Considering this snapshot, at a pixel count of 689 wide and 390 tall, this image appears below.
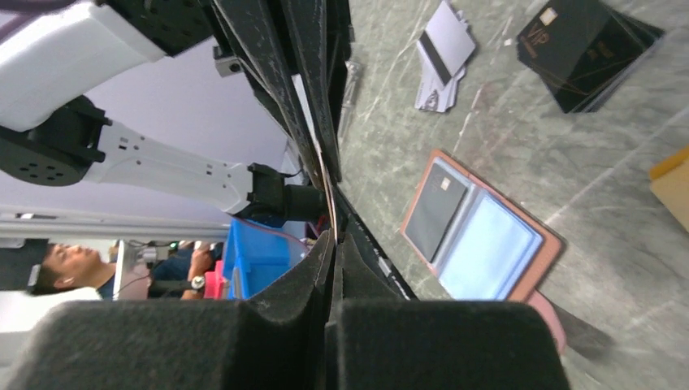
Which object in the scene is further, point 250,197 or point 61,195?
point 61,195

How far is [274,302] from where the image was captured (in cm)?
7.5

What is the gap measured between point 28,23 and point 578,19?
393mm

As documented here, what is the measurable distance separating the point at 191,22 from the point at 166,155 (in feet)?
0.806

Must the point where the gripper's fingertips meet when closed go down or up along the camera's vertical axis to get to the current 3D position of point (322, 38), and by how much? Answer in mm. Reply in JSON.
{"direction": "up", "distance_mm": 82}

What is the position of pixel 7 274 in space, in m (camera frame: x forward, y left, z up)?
(0.838, 0.824, -0.194)

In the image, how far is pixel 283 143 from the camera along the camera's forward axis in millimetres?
856

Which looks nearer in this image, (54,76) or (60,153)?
(54,76)

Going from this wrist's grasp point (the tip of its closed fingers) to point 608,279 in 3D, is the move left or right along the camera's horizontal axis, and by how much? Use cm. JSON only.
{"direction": "right", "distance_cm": 16.1}

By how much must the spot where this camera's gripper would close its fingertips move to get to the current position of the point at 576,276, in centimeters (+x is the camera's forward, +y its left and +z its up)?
(7.9, -15.3, -3.6)

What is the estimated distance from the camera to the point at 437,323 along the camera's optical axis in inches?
1.25

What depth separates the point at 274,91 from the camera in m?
0.147

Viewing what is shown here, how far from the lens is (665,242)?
188mm

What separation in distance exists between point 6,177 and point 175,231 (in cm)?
33.5

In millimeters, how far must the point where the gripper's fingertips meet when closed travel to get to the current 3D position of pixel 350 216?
378

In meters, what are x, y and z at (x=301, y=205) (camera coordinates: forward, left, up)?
(0.580, 0.082, -0.019)

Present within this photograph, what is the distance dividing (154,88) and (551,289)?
0.753 meters

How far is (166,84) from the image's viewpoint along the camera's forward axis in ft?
2.309

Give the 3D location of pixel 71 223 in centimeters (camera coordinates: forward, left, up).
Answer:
(78.2, 62.7, -6.6)

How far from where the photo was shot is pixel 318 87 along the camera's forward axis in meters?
0.146

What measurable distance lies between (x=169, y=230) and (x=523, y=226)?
821 mm

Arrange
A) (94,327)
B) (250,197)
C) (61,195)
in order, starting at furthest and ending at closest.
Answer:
(61,195) → (250,197) → (94,327)

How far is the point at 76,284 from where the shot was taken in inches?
56.18

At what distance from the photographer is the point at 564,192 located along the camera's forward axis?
240 millimetres

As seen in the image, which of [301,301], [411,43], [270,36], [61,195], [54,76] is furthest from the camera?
[61,195]

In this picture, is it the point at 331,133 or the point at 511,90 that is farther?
the point at 511,90

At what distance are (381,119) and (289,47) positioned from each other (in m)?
0.326
